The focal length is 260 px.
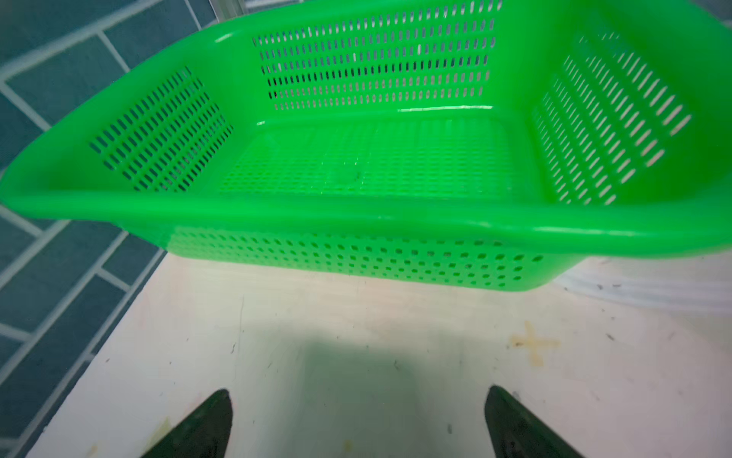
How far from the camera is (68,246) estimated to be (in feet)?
0.702

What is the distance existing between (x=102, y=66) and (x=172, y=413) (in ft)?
0.945

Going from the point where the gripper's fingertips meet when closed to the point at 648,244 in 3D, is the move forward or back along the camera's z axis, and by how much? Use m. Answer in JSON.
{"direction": "back", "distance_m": 0.025}

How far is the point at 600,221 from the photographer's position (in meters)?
0.073

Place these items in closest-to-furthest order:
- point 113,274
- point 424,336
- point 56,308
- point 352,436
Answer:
point 352,436 < point 424,336 < point 56,308 < point 113,274

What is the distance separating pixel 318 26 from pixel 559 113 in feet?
0.737

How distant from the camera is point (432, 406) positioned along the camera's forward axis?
134mm

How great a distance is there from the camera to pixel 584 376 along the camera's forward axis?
132 mm

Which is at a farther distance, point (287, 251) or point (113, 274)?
point (113, 274)

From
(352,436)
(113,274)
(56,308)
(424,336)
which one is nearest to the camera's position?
(352,436)

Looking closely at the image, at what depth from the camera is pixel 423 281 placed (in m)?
0.167

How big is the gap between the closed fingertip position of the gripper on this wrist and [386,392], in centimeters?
5.5

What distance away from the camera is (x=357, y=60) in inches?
10.31

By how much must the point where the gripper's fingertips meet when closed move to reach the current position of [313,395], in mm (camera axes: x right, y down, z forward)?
(-24, 28, 51)

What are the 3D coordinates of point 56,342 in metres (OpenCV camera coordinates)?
(-0.247, 0.072, 0.209)

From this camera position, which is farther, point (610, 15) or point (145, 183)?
point (145, 183)

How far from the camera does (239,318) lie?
0.180m

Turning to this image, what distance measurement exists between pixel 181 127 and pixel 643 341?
377 millimetres

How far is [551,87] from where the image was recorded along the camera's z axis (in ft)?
0.694

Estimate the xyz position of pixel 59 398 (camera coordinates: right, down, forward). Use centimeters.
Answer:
(-24.9, 11.7, 21.2)

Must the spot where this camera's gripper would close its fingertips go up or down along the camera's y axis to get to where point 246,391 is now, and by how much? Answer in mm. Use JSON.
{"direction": "down", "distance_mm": 29}

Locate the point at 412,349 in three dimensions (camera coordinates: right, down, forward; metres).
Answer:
(0.032, 0.057, 0.151)

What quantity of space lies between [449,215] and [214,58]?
0.313 m

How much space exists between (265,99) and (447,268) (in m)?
0.291

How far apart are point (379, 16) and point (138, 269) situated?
333mm

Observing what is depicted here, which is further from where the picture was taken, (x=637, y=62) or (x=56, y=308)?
(x=56, y=308)

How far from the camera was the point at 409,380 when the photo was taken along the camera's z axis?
0.142 m
